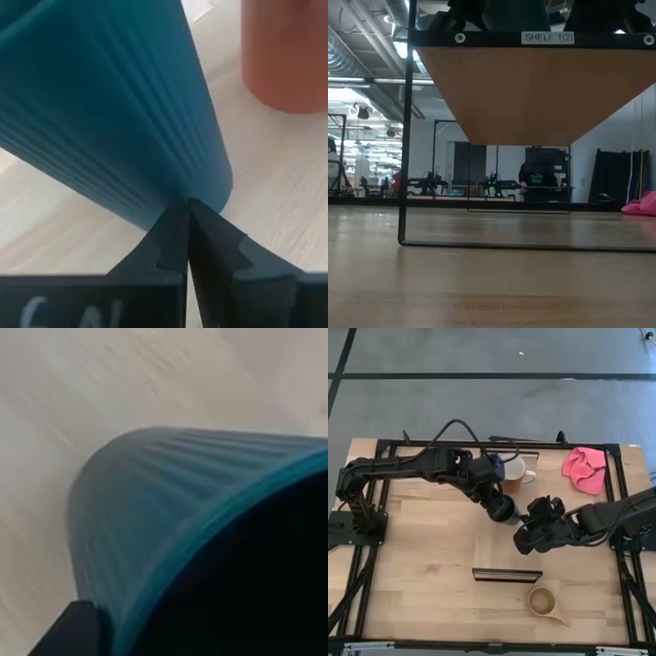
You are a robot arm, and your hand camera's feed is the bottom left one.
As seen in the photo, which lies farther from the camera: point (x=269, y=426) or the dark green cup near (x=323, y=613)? Of point (x=269, y=426) and the dark green cup near (x=323, y=613), the camera is farther from point (x=269, y=426).
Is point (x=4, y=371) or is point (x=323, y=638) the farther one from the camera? Checking point (x=4, y=371) against point (x=323, y=638), the farther from the camera turns out to be point (x=4, y=371).
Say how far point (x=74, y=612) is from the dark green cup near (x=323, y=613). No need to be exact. The actual distance between point (x=74, y=612) and the dark green cup near (x=323, y=613) is close to 3in.
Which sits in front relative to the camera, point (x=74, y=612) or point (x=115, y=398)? From the camera's viewpoint, the closer of point (x=74, y=612) and point (x=115, y=398) is point (x=74, y=612).
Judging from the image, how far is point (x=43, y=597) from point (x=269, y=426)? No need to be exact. The Euclidean distance from point (x=43, y=597) to point (x=269, y=426) measures 5in.
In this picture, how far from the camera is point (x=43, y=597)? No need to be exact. From the viewpoint of this photo, point (x=43, y=597) is 8in away.
